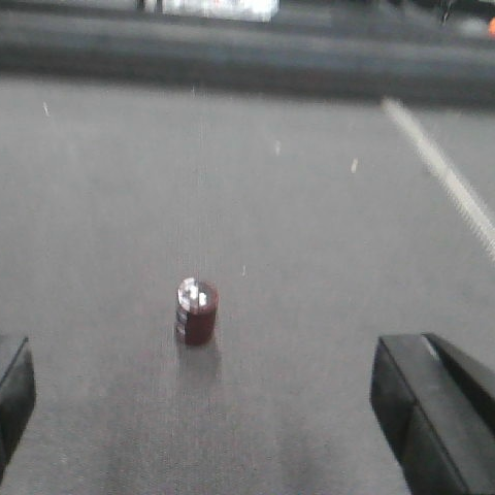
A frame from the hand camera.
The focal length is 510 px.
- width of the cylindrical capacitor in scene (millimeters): 29
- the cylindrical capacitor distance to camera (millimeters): 366
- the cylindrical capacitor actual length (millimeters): 48
